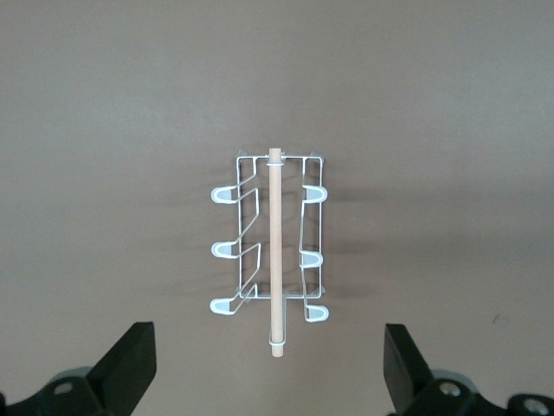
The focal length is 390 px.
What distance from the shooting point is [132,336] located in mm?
146

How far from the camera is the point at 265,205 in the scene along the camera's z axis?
62.3 cm

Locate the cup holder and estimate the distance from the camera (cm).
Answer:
(312,258), 47.0 cm

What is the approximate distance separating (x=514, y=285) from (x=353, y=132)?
370 millimetres

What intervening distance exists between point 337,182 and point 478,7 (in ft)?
1.107

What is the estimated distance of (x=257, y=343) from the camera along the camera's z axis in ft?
2.173

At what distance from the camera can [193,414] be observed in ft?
2.258

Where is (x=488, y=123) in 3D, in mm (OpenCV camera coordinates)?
(331, -133, 589)

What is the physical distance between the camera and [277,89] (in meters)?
0.596

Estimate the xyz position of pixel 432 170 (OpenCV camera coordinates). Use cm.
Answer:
(24.6, -6.0, 60.4)

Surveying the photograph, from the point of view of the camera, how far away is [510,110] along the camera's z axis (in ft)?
1.917

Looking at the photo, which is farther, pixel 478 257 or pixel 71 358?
pixel 71 358

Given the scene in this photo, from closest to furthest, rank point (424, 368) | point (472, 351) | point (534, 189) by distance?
point (424, 368), point (534, 189), point (472, 351)

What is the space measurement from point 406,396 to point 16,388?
79.3cm

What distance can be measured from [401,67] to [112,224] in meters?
0.520

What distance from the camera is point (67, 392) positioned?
10.7 centimetres

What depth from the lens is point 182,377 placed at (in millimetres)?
678
